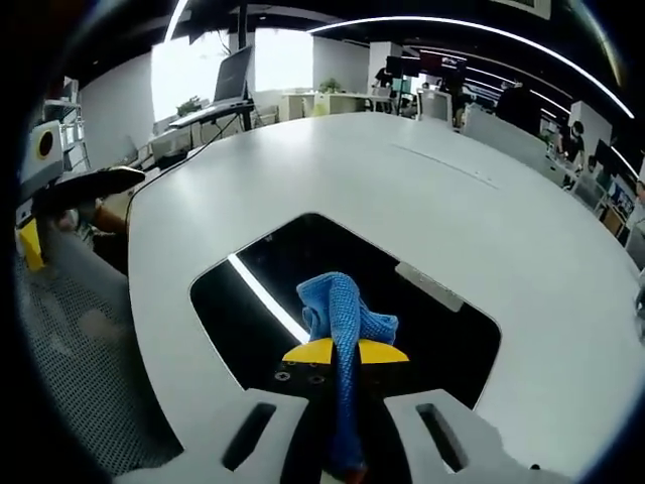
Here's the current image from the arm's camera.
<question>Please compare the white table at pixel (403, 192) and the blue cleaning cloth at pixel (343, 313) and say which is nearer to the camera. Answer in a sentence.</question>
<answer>The blue cleaning cloth is nearer.</answer>
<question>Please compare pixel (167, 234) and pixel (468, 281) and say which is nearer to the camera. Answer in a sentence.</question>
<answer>Pixel (468, 281) is nearer.</answer>
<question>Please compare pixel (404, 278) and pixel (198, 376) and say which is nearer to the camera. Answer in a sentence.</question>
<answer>Pixel (198, 376) is nearer.</answer>
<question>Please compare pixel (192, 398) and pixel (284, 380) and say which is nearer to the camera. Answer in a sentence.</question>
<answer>Pixel (284, 380) is nearer.</answer>
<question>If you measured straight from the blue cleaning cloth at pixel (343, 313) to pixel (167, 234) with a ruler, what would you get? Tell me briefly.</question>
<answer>About 9.8 inches, straight-line.</answer>
